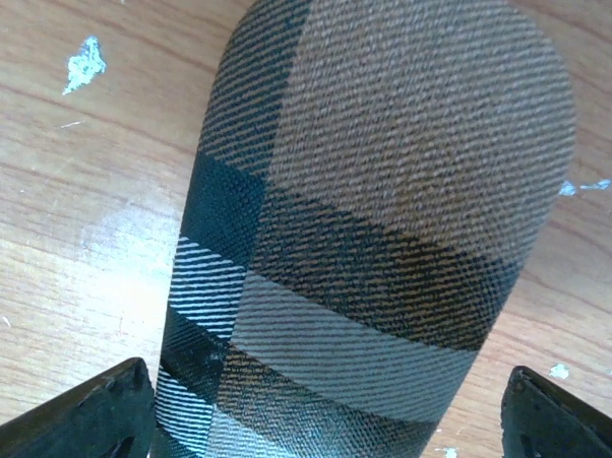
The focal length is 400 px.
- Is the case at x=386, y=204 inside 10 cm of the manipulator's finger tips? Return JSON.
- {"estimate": true}
